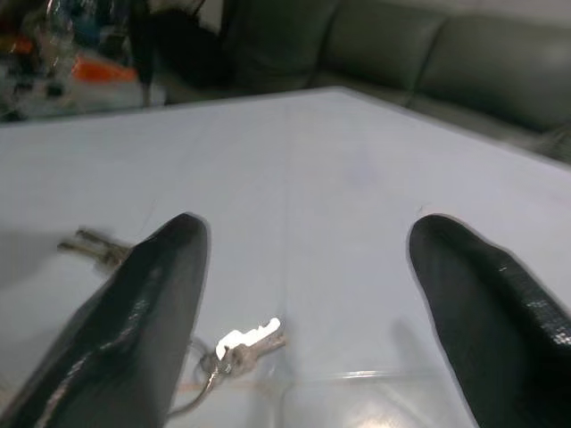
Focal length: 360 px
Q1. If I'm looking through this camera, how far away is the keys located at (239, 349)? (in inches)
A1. Roughly 7.8 in

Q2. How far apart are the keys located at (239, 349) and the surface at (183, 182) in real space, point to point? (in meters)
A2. Roughly 0.192 m

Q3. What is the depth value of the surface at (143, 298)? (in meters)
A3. Roughly 0.061 m

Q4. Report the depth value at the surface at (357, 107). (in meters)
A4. Roughly 0.836 m

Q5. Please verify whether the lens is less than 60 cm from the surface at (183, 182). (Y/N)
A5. Y

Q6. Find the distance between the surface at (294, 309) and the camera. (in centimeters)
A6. Roughly 23.3 cm

